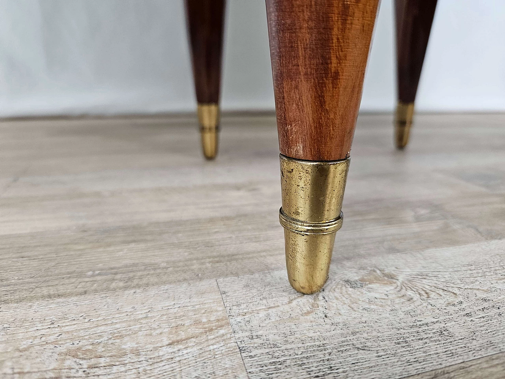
Is the brass foot cap at (311,218)'s width under 4 centimeters?
A. Yes
B. No
A
Please, the length of the brass foot cap at (311,218)?
A. 5.4 centimeters
B. 7.7 centimeters
A
How long does the brass ring groove at (310,225) measure from end to end?
A. 1.3 centimeters
B. 0.6 centimeters
C. 2.6 centimeters
C
Can you tell how far the brass ring groove at (310,225) is from the camera?
A. 107.0 centimeters
B. 24.2 centimeters
C. 50.8 centimeters
D. 225.1 centimeters
B
